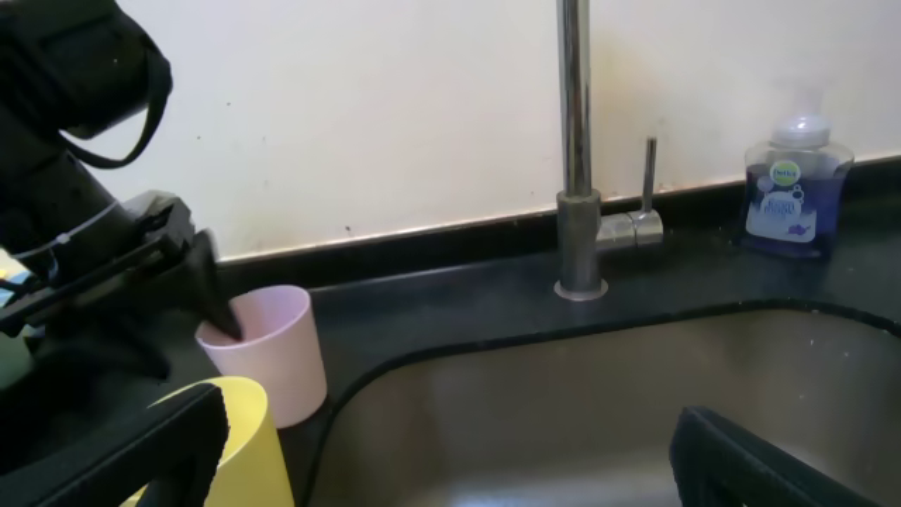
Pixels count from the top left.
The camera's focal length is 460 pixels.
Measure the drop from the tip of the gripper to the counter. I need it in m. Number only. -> 0.173
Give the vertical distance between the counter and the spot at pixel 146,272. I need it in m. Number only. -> 0.144
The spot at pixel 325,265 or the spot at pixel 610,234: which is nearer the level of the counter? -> spot at pixel 325,265
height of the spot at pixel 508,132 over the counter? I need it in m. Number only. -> 0.136
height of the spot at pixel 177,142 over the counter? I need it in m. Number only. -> 0.174
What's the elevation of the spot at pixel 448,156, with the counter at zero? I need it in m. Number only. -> 0.120
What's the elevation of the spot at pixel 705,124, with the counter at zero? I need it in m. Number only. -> 0.111
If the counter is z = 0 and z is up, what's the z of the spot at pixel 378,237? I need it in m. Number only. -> 0.046
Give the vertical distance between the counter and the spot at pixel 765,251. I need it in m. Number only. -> 0.000
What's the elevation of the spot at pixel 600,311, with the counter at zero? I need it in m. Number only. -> 0.000
